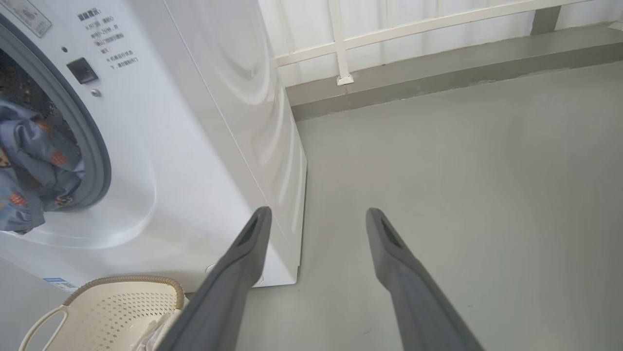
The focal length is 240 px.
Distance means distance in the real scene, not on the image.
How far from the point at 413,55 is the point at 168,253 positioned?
1.160m

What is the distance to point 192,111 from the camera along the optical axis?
239mm

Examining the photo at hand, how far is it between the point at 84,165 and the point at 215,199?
0.579ft

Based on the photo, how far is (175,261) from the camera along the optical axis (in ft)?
1.371

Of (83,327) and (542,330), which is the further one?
(83,327)

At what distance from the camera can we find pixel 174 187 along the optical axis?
0.986 ft

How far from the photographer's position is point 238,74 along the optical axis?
1.146ft

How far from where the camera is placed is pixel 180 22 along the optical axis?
0.230 m

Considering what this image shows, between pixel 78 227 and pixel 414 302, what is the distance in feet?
1.757

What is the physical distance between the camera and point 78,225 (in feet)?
1.271

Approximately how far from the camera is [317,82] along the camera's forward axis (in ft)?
3.672

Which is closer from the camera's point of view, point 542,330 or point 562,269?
point 542,330

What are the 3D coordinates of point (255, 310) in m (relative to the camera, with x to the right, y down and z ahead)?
(-0.109, 0.267, 0.468)

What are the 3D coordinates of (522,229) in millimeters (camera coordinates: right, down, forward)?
(406, 107, 453)

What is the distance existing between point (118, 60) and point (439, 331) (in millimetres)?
282

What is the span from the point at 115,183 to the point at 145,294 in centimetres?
26.0

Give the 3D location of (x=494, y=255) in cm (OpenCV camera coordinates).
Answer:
(33.3, 14.9, 43.1)

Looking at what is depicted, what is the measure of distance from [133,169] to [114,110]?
0.084m

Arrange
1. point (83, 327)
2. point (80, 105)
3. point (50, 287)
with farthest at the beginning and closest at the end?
1. point (50, 287)
2. point (83, 327)
3. point (80, 105)

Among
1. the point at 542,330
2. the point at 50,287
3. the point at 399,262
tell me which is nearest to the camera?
the point at 399,262

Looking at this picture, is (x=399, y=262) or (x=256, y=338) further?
(x=256, y=338)

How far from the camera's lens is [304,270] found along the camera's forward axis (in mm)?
506

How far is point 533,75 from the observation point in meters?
0.850
